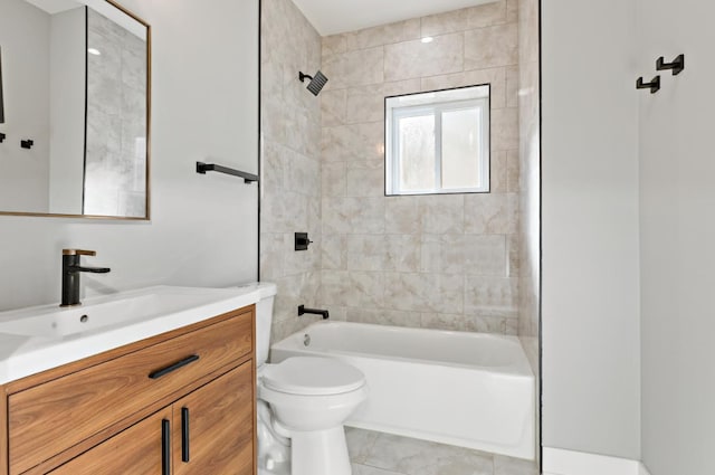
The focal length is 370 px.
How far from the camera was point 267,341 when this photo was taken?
1.95 metres

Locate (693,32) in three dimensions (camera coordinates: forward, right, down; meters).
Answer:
(1.11, 1.00, -0.61)

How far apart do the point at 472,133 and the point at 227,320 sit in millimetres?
2430

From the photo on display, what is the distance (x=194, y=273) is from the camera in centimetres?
171

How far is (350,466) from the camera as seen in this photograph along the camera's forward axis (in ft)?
5.68

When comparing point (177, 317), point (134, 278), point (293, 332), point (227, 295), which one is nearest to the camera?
point (177, 317)

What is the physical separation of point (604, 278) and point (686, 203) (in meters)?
0.54

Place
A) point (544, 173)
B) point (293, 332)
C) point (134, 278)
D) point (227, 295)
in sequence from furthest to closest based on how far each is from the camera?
point (293, 332) > point (544, 173) > point (134, 278) > point (227, 295)

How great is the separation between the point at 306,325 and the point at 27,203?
6.26 feet

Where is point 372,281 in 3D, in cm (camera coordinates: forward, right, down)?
(289, 12, 34)

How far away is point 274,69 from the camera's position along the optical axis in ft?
7.75

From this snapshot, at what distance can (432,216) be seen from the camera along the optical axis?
2.73 m

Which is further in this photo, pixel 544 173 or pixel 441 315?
pixel 441 315

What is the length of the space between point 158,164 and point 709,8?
1.89m

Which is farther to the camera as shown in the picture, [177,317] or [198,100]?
[198,100]

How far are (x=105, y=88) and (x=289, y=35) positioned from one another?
61.6 inches

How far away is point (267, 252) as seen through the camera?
7.50ft

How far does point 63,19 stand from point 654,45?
2.05m

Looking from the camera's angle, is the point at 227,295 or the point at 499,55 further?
the point at 499,55

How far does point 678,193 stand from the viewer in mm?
1225

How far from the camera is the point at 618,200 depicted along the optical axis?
1604mm

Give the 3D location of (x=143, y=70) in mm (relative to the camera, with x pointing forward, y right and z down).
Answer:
(1459, -838, -652)

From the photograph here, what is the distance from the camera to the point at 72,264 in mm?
1100
